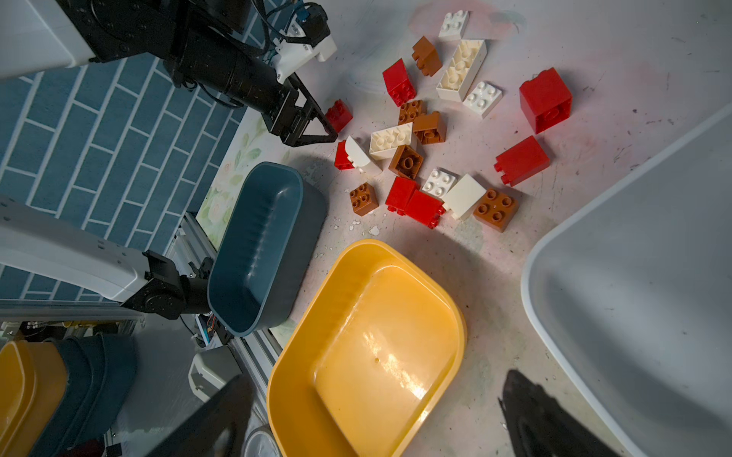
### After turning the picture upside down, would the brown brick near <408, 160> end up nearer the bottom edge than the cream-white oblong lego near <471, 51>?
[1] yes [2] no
2

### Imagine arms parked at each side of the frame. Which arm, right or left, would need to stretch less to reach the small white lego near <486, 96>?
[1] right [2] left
1

